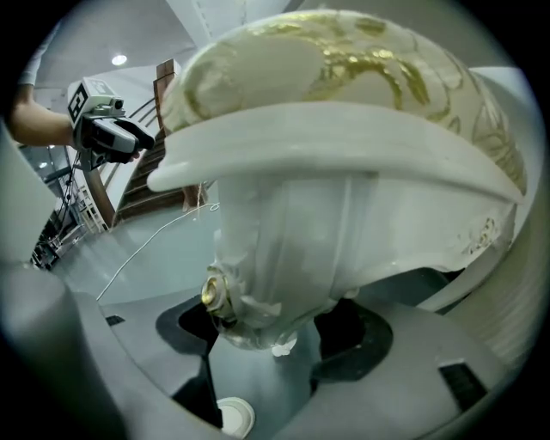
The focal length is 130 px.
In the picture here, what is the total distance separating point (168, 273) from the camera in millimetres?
490

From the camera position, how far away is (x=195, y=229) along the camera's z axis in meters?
0.767

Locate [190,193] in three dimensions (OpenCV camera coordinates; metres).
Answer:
(-0.731, -0.227, 1.018)

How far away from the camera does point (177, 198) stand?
1.149 m

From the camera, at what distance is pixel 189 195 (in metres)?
1.024

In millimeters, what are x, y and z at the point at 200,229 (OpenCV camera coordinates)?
(-462, 66, 760)

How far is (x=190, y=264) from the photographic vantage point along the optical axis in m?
0.533

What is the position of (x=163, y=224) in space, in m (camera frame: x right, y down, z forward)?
(-0.883, 0.042, 0.862)

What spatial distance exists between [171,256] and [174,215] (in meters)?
0.562

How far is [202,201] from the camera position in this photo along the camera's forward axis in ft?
3.526

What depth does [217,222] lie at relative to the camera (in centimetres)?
81.7

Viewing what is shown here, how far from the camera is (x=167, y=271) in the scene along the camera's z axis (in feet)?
1.633

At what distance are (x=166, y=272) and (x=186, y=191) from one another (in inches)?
29.81

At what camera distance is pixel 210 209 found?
0.988 metres
